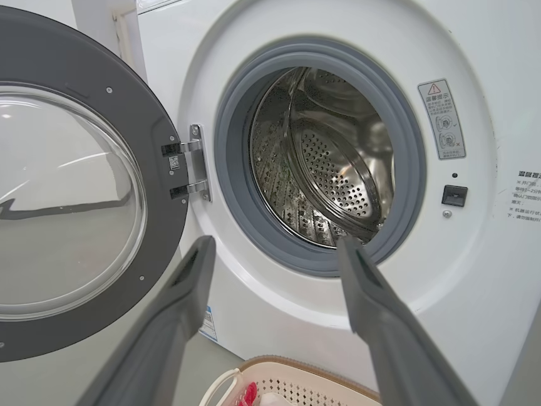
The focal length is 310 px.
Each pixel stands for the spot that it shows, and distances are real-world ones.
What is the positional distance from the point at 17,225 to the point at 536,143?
0.569 meters

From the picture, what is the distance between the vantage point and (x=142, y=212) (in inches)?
19.21

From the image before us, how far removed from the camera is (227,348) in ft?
2.293

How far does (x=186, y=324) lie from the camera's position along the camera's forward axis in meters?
0.076

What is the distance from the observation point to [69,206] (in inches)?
16.24

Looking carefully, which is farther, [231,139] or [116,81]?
[231,139]

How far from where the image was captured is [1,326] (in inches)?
15.20

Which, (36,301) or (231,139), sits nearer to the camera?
(36,301)

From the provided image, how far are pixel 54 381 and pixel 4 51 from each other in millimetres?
697

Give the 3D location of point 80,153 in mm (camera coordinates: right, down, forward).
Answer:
(-259, -67, 413)

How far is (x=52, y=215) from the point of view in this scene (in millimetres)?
399

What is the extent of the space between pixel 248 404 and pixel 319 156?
592 millimetres

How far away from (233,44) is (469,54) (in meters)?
0.297

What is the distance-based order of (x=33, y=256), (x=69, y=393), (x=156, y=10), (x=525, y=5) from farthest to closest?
(x=69, y=393)
(x=156, y=10)
(x=33, y=256)
(x=525, y=5)

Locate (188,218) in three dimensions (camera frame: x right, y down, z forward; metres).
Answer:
(-0.168, 0.033, 0.618)

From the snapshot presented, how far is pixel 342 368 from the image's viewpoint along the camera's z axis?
490 millimetres

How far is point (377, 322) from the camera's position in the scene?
7.4 cm

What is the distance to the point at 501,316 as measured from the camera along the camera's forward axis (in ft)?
1.064

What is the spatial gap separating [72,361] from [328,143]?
0.842 metres

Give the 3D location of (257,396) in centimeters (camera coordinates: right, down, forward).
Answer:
(-2.5, 35.3, 53.6)

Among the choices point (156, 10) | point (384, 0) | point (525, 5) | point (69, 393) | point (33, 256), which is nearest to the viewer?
point (525, 5)

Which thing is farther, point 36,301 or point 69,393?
point 69,393

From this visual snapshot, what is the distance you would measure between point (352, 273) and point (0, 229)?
1.486 feet
